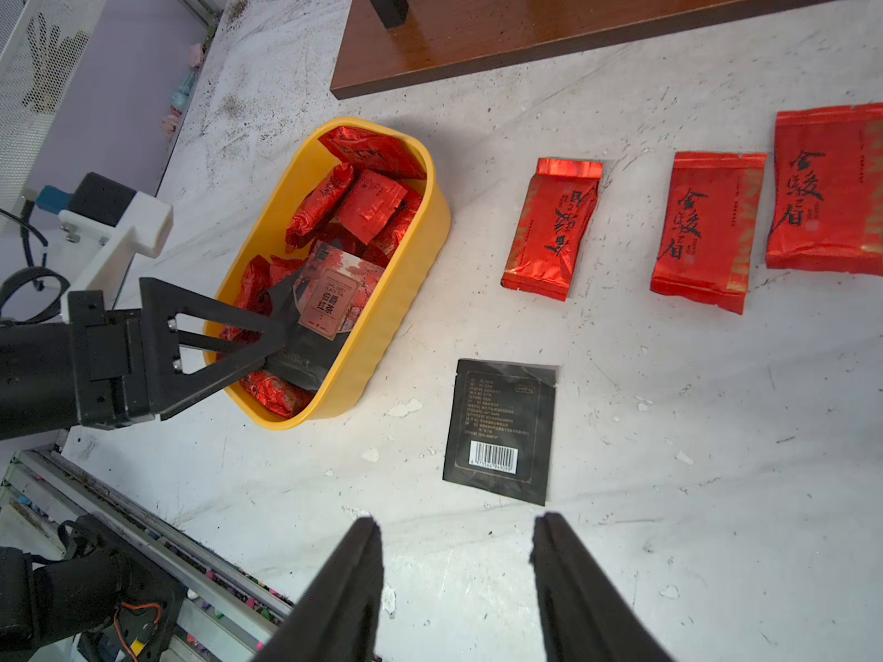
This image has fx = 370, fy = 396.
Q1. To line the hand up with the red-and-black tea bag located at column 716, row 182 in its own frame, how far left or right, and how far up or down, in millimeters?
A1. To center the red-and-black tea bag located at column 716, row 182 on the tool axis, the gripper moves 177 mm to the right and 55 mm up.

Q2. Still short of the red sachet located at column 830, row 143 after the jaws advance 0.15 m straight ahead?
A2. yep

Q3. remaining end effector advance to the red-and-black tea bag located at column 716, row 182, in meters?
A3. About 0.205 m along the axis.

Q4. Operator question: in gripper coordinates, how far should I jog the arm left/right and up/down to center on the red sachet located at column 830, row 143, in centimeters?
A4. In the end effector's frame, pointing the fingers straight at the red sachet located at column 830, row 143 calls for a shift of 23.5 cm to the right and 7.8 cm up.

